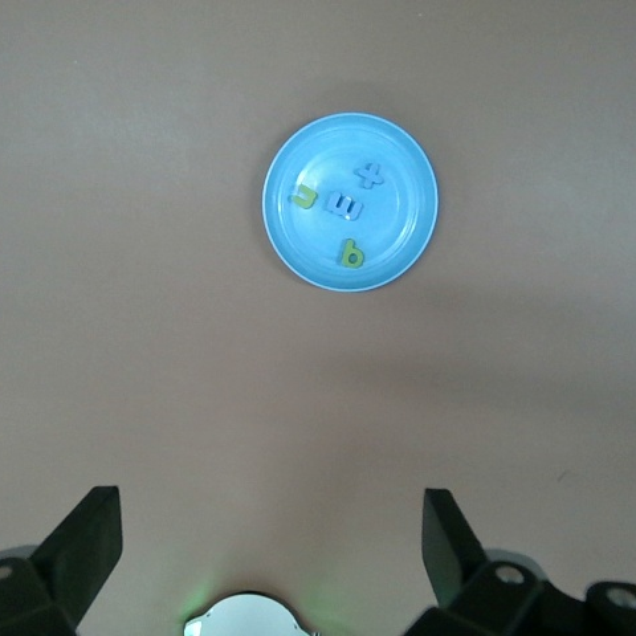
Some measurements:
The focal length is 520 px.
[INFO] blue plate in frame: Yes.
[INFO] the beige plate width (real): Not found.
